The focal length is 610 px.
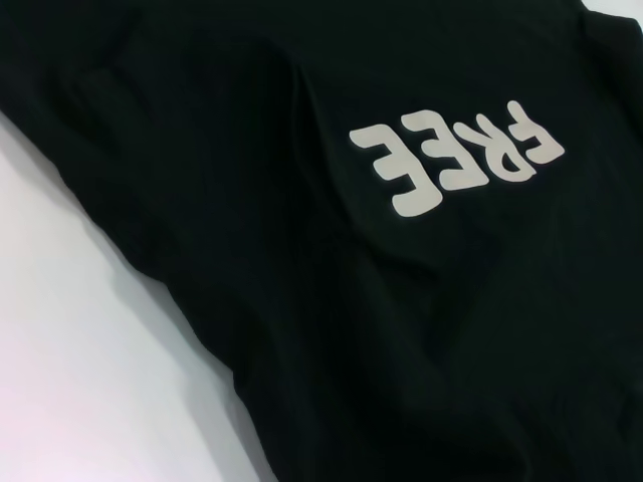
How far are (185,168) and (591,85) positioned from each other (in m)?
0.324

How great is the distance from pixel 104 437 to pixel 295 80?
0.180 metres

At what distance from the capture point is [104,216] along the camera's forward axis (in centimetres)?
22.4

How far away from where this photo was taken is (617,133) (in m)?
0.415

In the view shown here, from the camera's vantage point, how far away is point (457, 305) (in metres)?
0.263

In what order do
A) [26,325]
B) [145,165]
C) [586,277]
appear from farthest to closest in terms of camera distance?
[586,277], [145,165], [26,325]

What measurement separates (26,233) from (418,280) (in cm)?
15.4

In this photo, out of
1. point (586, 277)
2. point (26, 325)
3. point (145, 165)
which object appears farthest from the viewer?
point (586, 277)

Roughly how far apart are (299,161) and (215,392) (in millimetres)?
107

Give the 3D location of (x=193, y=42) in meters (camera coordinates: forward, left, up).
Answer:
(0.288, 0.057, 0.095)

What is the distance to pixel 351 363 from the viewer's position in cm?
22.0

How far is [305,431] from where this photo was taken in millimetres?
206

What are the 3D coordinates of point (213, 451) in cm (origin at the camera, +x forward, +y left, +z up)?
(20.0, 3.3, -6.7)

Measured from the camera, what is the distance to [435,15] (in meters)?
0.398

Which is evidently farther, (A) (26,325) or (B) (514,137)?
(B) (514,137)

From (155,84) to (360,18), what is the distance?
5.90 inches

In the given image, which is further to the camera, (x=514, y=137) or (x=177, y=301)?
(x=514, y=137)

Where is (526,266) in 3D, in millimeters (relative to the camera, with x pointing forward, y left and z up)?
(294, -102, -11)

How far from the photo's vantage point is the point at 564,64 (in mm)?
438

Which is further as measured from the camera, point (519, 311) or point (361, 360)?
point (519, 311)

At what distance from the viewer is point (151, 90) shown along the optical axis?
26.2 centimetres

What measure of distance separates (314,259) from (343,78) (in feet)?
0.404

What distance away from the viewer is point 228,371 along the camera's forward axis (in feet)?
0.716
